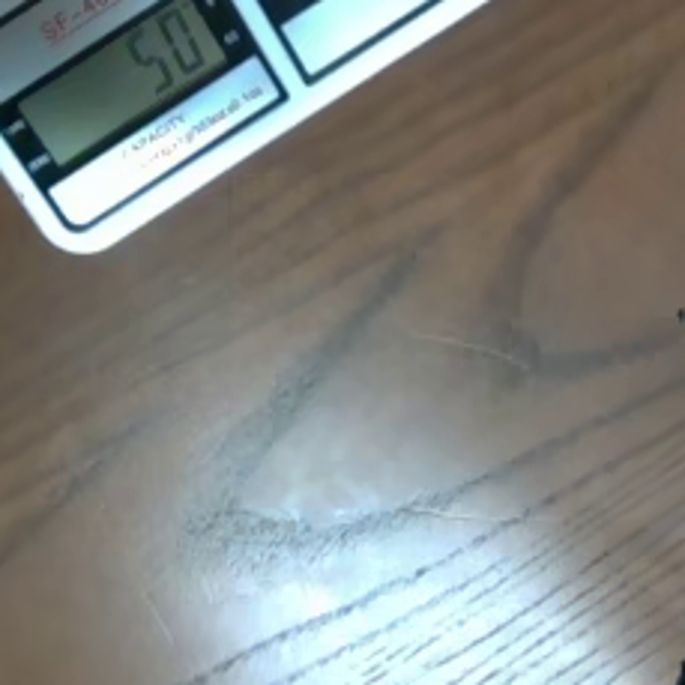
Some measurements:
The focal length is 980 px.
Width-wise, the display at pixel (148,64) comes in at 0.019 metres.
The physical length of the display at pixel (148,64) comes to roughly 0.051 metres.
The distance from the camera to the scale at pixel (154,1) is 0.244 metres.
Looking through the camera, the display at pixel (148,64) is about 0.247 metres away.
